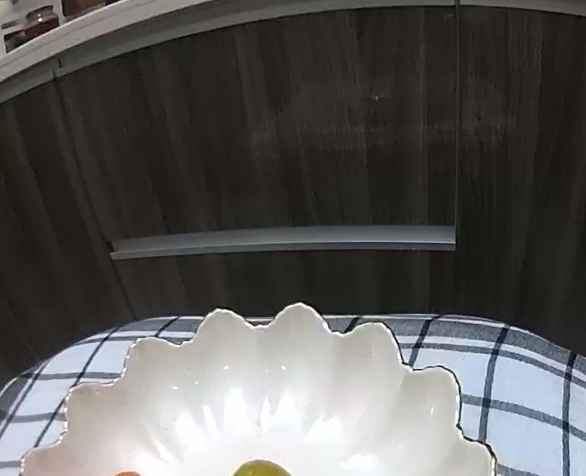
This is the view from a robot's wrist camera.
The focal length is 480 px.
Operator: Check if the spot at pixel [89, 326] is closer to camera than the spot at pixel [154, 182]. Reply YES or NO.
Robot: NO
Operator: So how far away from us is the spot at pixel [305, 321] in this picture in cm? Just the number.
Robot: 32.8
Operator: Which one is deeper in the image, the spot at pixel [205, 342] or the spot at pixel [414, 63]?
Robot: spot at pixel [414, 63]
